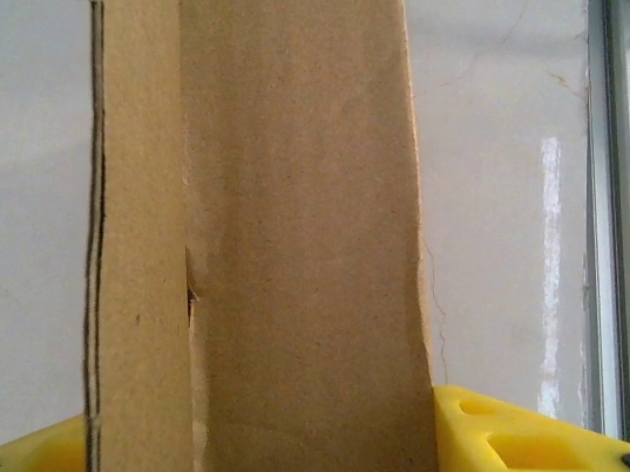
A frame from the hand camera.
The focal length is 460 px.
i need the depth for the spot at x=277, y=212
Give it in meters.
The spot at x=277, y=212 appears at a camera distance of 0.092m.
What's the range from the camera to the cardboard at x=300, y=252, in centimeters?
The cardboard at x=300, y=252 appears at a camera distance of 9.1cm.
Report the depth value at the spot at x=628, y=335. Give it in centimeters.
The spot at x=628, y=335 has a depth from the camera of 24.0cm.
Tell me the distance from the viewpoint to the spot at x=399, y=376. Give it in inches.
The distance from the camera to the spot at x=399, y=376 is 3.5in.
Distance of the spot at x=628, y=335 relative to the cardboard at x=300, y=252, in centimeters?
A straight line from the cardboard at x=300, y=252 to the spot at x=628, y=335 would be 22.7cm long.
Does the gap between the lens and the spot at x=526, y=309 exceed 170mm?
Yes
